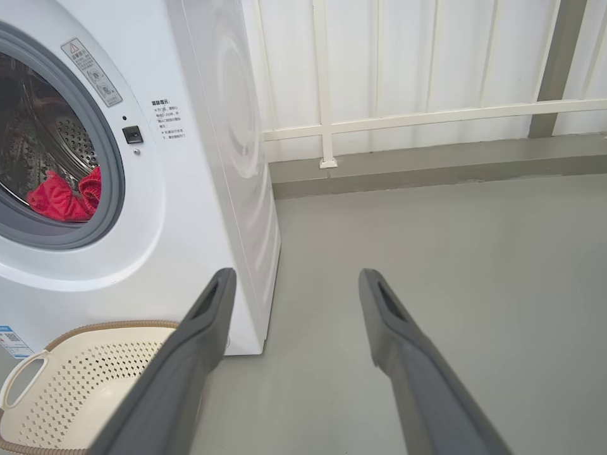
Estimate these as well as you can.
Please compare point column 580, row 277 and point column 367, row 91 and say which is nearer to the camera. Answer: point column 580, row 277
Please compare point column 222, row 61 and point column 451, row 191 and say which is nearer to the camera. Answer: point column 222, row 61
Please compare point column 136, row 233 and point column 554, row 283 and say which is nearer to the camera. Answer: point column 136, row 233
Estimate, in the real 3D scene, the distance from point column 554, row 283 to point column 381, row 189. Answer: 67 centimetres
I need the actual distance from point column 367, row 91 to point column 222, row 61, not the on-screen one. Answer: 92 centimetres
